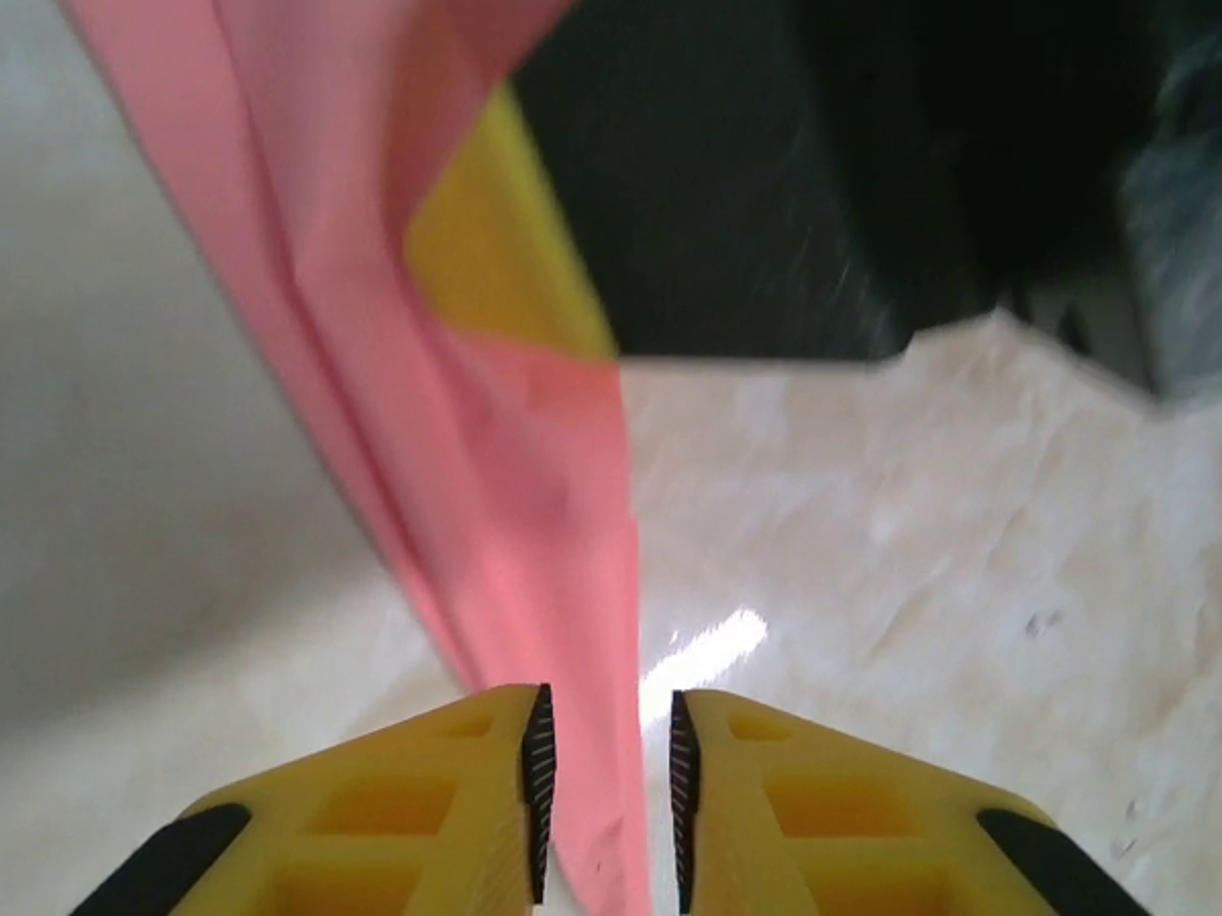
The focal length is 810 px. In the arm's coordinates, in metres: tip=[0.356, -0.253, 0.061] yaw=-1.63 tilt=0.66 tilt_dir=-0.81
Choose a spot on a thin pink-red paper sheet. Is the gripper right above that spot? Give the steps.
Thin pink-red paper sheet: at (300, 78)
Where the gripper would land: (478, 637)
Error right in the image ~ -0.030 m
Error up in the image ~ 0.089 m
Image right, in the arm's axes = (cos(yaw), sin(yaw)) = (cos(-1.63), sin(-1.63)) = (-0.059, -0.998)
Image up, in the arm's axes = (-sin(yaw), cos(yaw)) = (0.998, -0.059)
Move = error right * image right + error up * image up = -0.030 * (-0.059, -0.998) + 0.089 * (0.998, -0.059) = (0.091, 0.025) m
New position = tip + move = (0.356, -0.253) + (0.091, 0.025) = (0.447, -0.228) m
Distance to move = sqrt(0.091**2 + 0.025**2) = 0.094 m
Lined up (within 0.02 m)? 0.094 >= 0.02, so no
